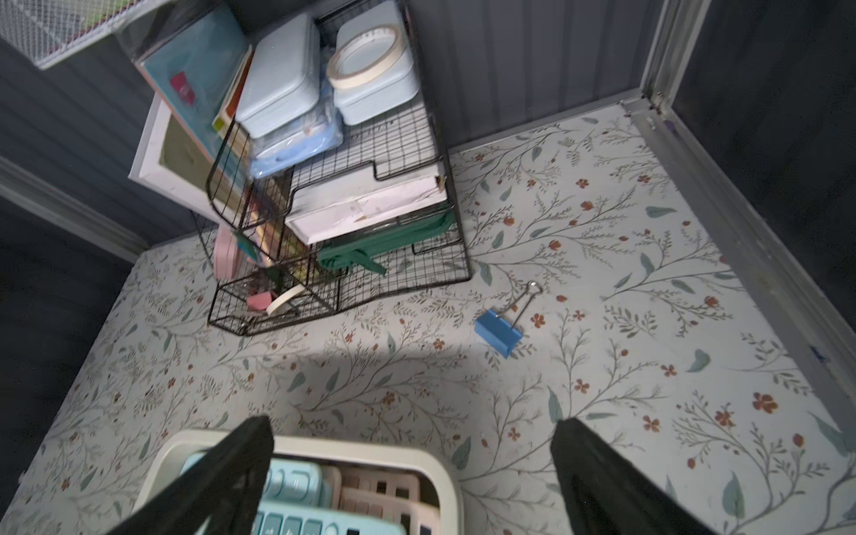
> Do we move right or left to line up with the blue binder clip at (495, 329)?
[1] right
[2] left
[1] right
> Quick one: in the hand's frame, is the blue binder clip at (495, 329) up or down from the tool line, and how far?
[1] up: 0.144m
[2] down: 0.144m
[2] down: 0.144m
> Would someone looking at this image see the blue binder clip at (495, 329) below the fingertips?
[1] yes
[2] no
[2] no
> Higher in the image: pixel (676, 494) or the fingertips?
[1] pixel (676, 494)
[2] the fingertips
[2] the fingertips
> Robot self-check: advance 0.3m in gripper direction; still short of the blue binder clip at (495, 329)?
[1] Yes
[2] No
[2] No
